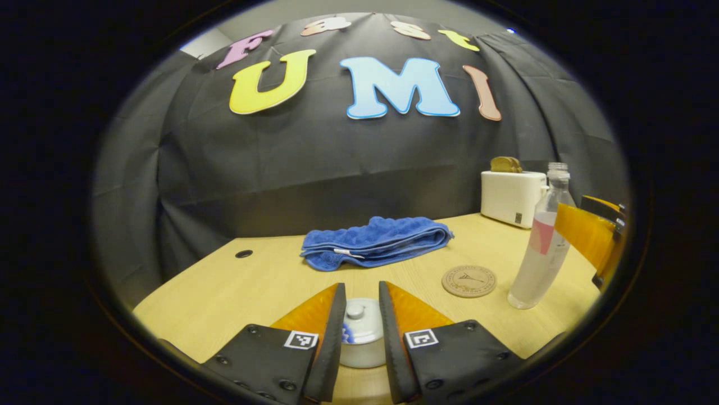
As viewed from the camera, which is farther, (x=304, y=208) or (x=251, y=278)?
(x=304, y=208)

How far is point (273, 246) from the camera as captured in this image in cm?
49.6

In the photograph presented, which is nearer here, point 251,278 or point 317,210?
point 251,278

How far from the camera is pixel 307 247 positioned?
379mm

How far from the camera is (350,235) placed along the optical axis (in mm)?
435

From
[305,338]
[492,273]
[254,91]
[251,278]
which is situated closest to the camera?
[305,338]

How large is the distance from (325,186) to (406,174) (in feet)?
0.797

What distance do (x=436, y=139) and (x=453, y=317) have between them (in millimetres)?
527

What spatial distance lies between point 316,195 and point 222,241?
18.38 inches

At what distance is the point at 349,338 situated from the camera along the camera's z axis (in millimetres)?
88

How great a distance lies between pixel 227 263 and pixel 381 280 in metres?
0.409

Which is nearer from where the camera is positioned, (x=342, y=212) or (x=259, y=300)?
(x=259, y=300)

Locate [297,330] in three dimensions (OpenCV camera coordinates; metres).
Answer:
(-0.034, 0.075, 0.071)

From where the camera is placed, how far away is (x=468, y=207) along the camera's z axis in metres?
0.542

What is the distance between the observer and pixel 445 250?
361mm

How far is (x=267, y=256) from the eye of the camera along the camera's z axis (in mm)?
424

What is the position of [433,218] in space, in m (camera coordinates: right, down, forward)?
(0.239, 0.042, 0.552)

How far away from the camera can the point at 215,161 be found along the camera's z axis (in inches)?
17.93

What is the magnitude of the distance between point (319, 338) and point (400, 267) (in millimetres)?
286

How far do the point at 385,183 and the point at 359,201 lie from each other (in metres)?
0.100

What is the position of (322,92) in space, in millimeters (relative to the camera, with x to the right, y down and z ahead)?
(-121, -415, 456)

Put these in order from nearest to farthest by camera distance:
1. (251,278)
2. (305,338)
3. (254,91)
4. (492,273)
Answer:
(305,338)
(492,273)
(251,278)
(254,91)

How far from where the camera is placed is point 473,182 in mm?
513
